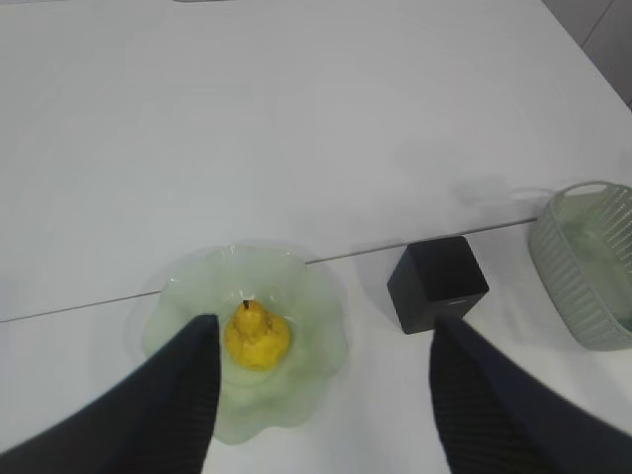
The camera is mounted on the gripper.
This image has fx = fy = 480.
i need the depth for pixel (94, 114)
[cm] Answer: 74.7cm
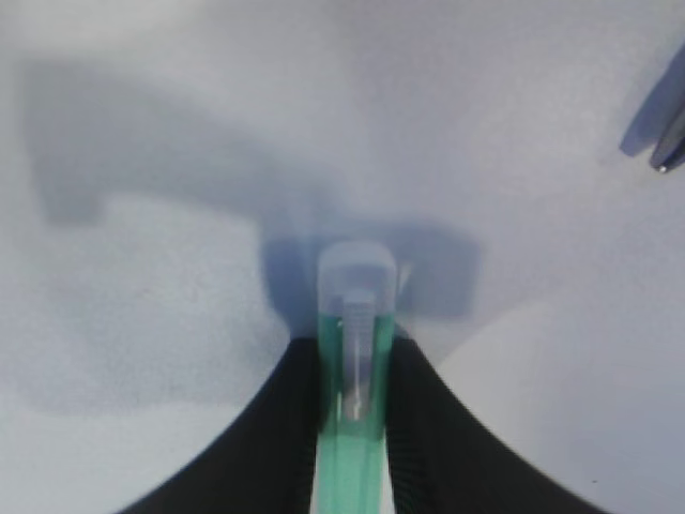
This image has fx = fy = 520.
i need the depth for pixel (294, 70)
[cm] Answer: 8.6cm
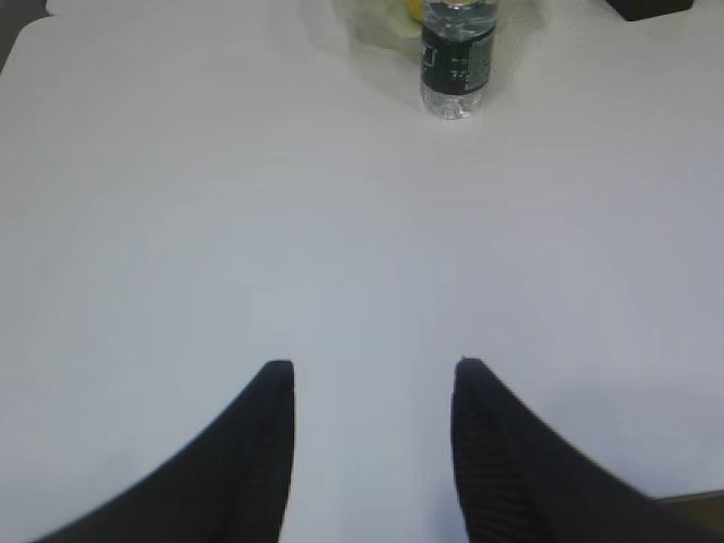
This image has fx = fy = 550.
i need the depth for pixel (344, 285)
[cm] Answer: 39.7cm
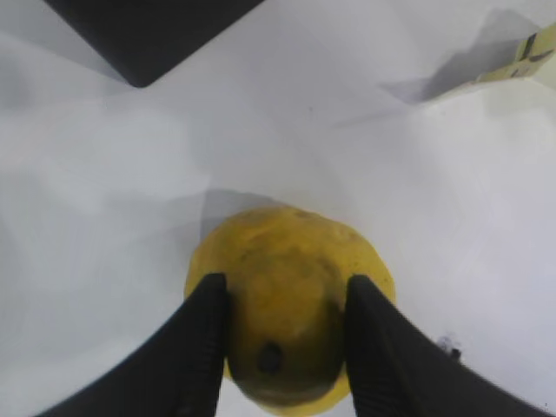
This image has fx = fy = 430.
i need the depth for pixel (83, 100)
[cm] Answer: 17.2cm
